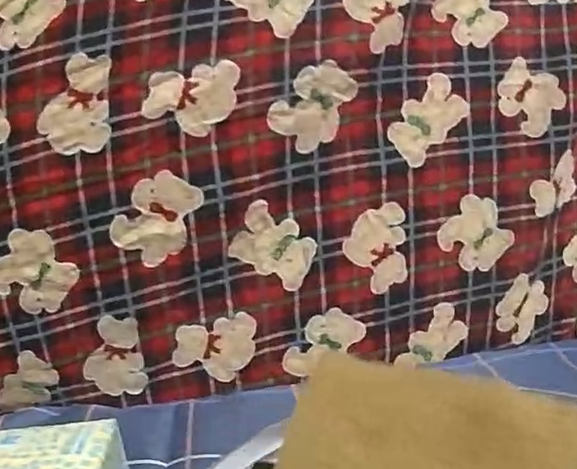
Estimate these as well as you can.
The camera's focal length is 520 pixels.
1. depth of the surface at (422, 164)
A) 79.6 inches
B) 37.2 inches
C) 17.4 inches
D) 170.1 inches
C
2. What is the distance between the camera and the surface at (60, 339)?
A) 15.7 inches
B) 28.3 inches
C) 8.7 inches
A
3. What's the distance to the surface at (379, 82) from the camera position?
A) 34.2 inches
B) 16.7 inches
C) 4.0 inches
D) 8.1 inches
B
